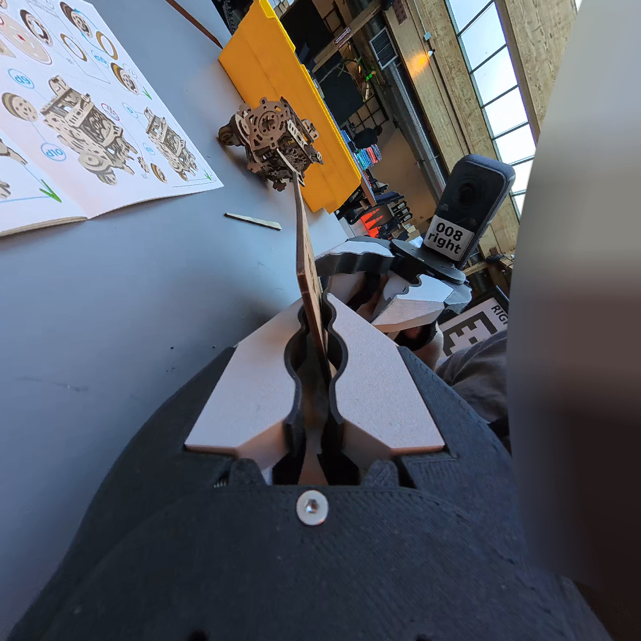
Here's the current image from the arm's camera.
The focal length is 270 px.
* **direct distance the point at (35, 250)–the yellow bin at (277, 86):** 45.6 centimetres
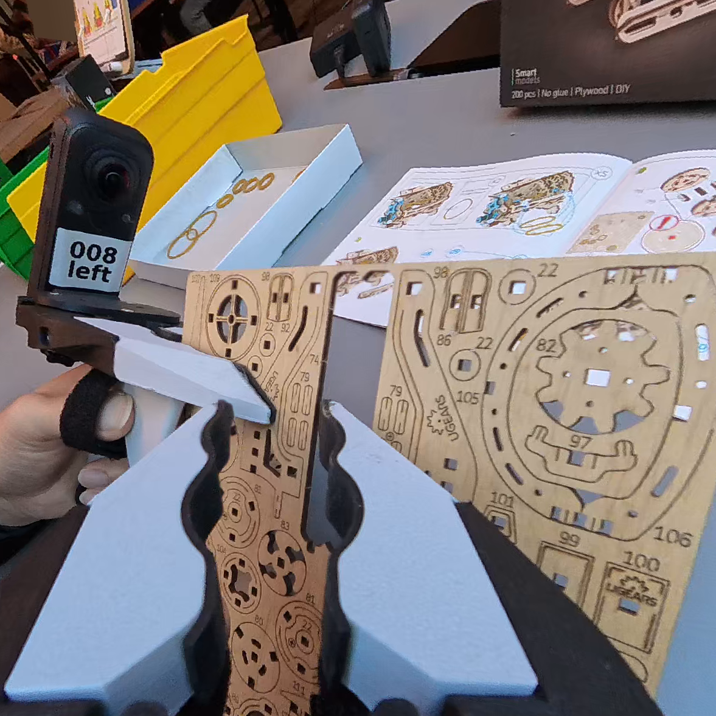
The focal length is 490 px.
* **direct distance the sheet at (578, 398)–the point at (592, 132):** 28.5 centimetres
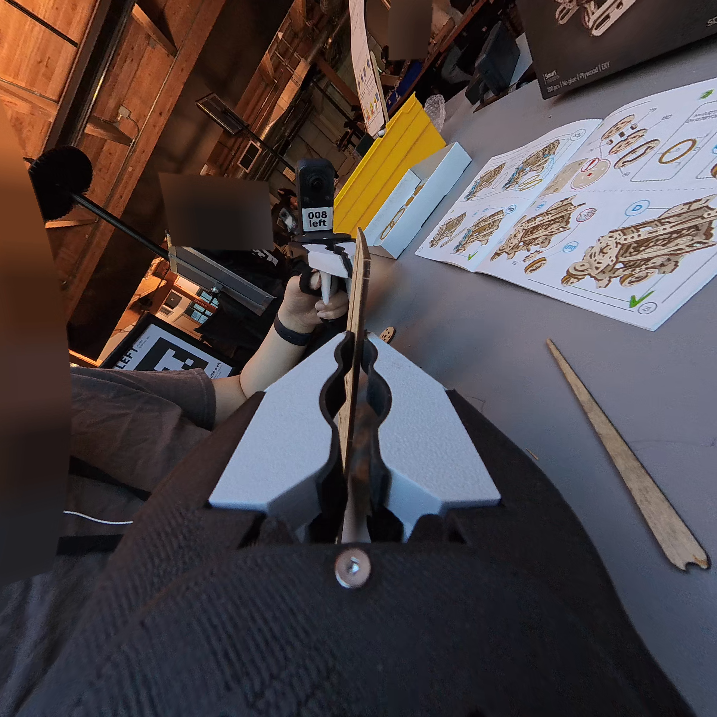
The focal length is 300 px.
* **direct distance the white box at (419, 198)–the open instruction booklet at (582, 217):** 27.4 centimetres
